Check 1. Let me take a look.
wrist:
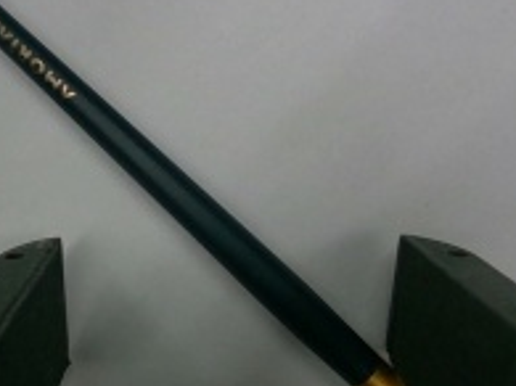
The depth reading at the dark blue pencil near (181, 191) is eleven centimetres.
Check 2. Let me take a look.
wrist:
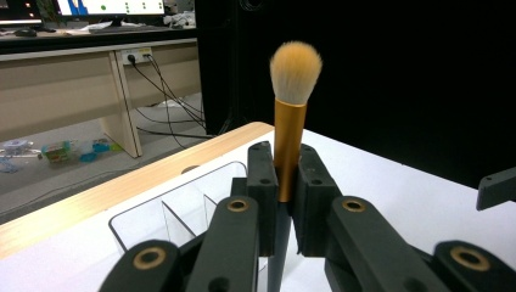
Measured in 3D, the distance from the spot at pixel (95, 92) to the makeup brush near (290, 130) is one hundred forty-five centimetres.
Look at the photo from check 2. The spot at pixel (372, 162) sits forty-three centimetres from the camera.
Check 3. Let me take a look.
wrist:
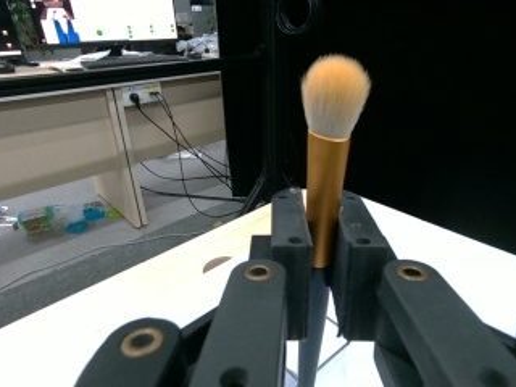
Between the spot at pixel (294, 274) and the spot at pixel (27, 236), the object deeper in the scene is the spot at pixel (27, 236).
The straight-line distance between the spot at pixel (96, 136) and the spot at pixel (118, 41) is thirty-four centimetres.
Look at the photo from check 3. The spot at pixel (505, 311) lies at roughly thirty centimetres from the camera.
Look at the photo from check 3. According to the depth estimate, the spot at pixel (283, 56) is ninety centimetres from the camera.
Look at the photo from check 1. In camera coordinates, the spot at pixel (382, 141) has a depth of eleven centimetres.
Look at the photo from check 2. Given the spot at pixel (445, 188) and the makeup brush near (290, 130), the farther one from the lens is the spot at pixel (445, 188).
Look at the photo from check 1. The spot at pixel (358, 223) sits eleven centimetres from the camera.
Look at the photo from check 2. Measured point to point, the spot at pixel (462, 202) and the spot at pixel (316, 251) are thirty-four centimetres apart.
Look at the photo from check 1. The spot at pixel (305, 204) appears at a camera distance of eleven centimetres.
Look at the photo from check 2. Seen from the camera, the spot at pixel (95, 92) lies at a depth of one hundred twenty-seven centimetres.
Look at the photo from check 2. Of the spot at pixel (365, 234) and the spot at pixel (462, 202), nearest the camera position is the spot at pixel (365, 234).
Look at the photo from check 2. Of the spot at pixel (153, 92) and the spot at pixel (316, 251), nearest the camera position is the spot at pixel (316, 251).
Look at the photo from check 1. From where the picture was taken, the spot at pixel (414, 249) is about nine centimetres away.
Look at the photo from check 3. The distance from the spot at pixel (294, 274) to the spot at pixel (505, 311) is thirty-two centimetres.
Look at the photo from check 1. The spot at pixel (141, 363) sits eleven centimetres from the camera.
